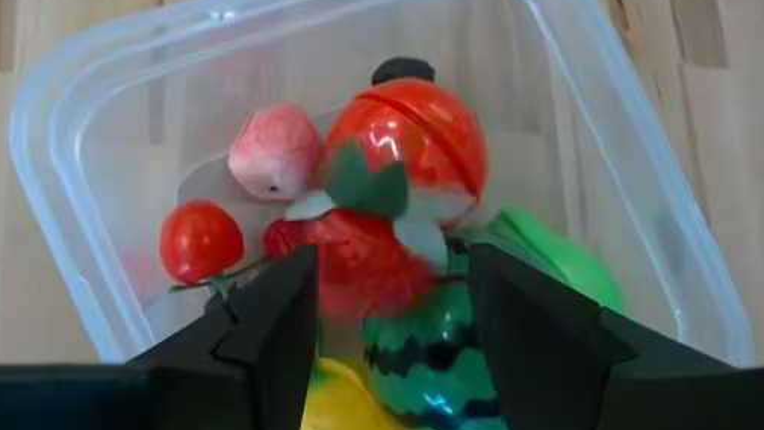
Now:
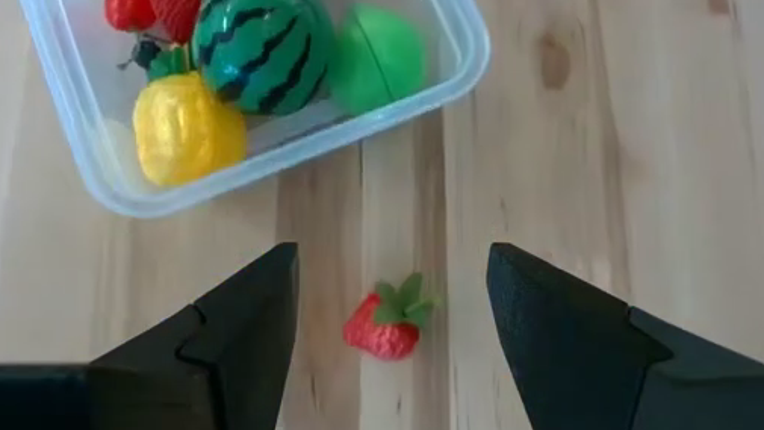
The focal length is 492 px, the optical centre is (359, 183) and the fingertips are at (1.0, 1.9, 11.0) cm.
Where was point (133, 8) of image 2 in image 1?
[214, 250]
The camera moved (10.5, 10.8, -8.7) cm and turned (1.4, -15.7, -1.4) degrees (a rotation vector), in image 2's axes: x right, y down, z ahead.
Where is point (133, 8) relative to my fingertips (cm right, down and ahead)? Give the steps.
Same point in image 1: (214, 250)
Lens distortion: small
Without the rotation = (214, 250) rotated by (-1.4, 15.7, 1.4) degrees = (351, 258)
Disparity in y = 258 - 8 = 250 px
Pixels from centre = 258 - 183 = 75 px
Depth = (focal length × move down - pixels from centre × move ahead) / disparity = (492 × 10.8 - 75 × (-8.7)) / 250 = (5313.6 - (-652.5)) / 250 = 5966.1 / 250 = 23.9 cm
Right of the camera ≈ -11.0 cm
Down from the camera ≈ -8.6 cm
Offset = (right, down, depth) - fingertips = (-11.0, -8.6, 23.9) - (1.0, 1.9, 11.0) = (-12.0, -10.5, 12.9) cm
Would closing now pinch that exact spot? no
